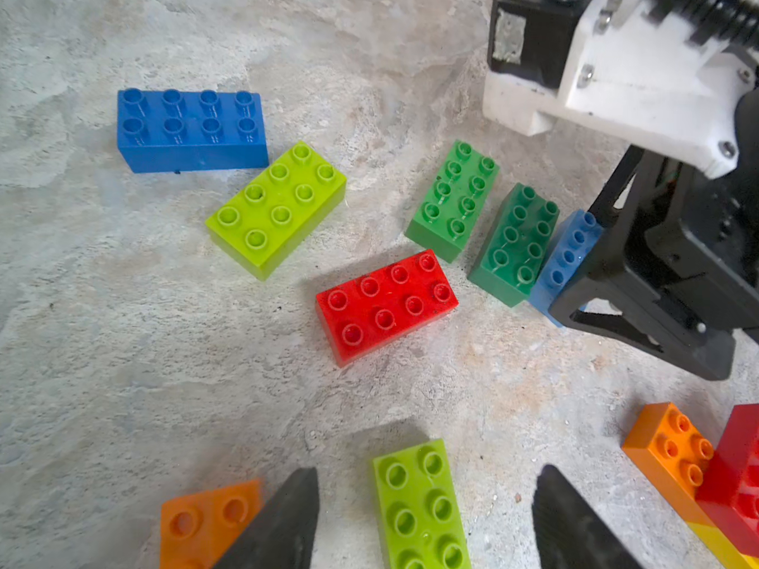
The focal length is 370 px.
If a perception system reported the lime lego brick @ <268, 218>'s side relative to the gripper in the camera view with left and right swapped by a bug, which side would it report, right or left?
right
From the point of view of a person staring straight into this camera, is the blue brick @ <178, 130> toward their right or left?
right
